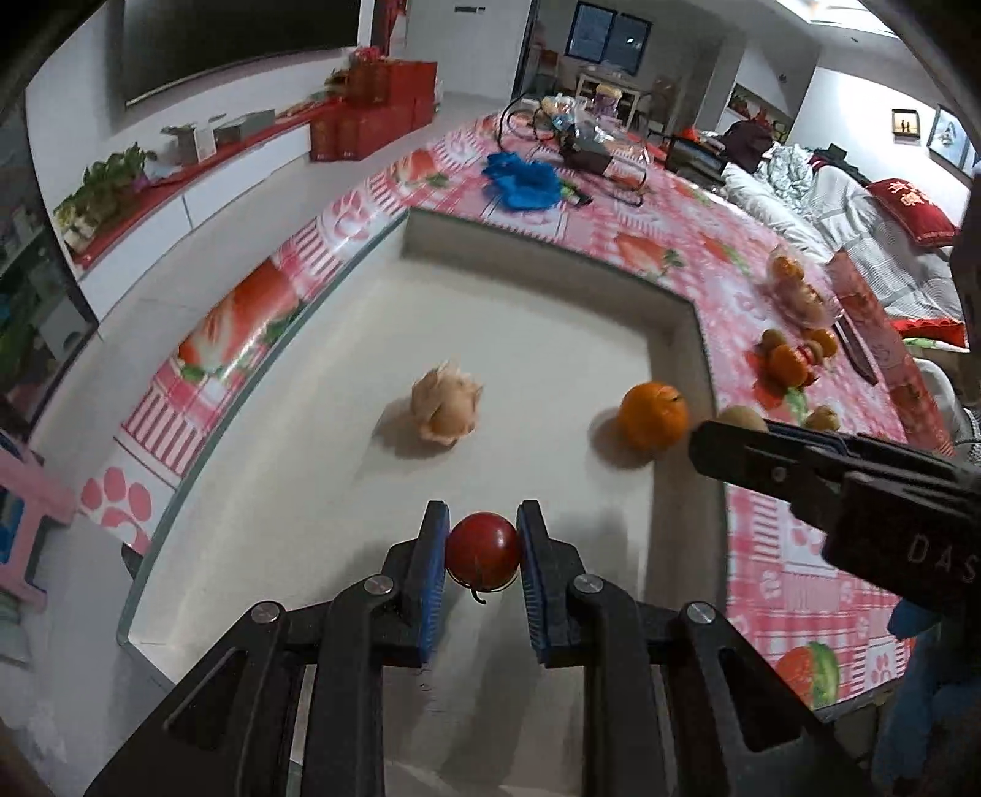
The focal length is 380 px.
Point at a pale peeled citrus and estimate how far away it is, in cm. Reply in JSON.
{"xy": [446, 402], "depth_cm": 15.4}
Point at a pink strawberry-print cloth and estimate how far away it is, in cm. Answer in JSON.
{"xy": [644, 209], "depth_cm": 39.5}
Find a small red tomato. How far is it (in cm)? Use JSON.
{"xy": [483, 550], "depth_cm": 10.7}
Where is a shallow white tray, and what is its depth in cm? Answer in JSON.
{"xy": [344, 381], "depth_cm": 18.1}
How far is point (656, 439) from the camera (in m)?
0.17
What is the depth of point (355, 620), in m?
0.07
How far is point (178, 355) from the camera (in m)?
0.13
